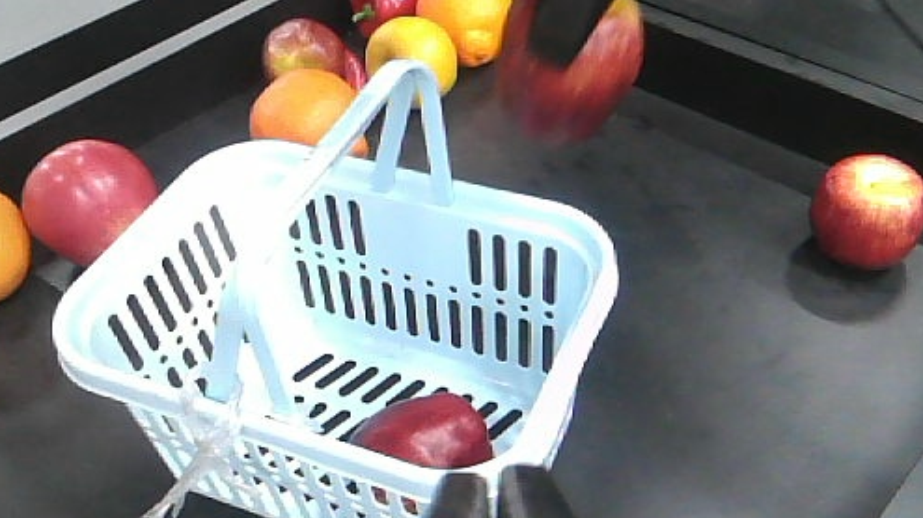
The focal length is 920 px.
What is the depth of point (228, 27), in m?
0.85
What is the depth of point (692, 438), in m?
0.59
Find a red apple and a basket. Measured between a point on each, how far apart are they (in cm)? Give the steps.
Red apple: pixel (871, 198), depth ≈ 63.5 cm
Basket: pixel (299, 287), depth ≈ 64.6 cm
Offset in the image plane ≈ 40.1 cm
Depth offset = 64.6 - 63.5 = 1.1 cm
Straight-line distance = √(offset in the image plane² + depth offset²) = √(40.1² + 1.1²) = 40.1 cm
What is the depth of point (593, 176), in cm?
78.0
